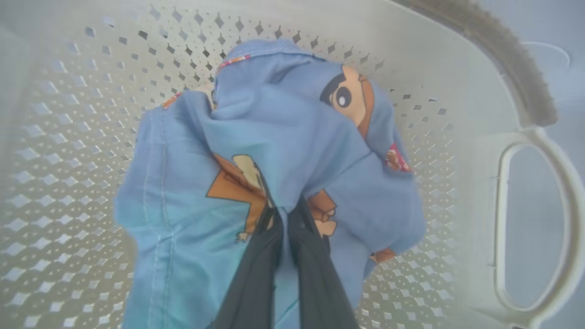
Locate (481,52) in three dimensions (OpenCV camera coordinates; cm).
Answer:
(10.1, -5.7, 11.5)

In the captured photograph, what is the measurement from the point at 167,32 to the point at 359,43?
0.381ft

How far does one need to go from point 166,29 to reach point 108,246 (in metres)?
0.15

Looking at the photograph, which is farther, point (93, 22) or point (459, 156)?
point (459, 156)

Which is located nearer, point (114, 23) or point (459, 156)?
point (114, 23)

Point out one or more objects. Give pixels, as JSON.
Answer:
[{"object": "clothes", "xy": [274, 137]}]

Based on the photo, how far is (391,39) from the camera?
0.417 ft

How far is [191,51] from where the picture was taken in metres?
0.15

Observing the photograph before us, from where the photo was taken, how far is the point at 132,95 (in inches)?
5.91

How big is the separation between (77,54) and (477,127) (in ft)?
0.78

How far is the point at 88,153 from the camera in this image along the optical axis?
13.1 centimetres

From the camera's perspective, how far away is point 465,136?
15.1cm

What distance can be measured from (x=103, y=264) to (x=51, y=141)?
86 millimetres

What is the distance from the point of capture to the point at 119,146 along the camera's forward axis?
0.15m

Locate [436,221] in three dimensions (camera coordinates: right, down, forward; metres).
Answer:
(0.117, 0.051, 0.179)

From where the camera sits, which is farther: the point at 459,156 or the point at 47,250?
the point at 459,156

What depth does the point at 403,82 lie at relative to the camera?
15.7 centimetres

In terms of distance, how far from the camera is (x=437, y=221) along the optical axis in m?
0.18
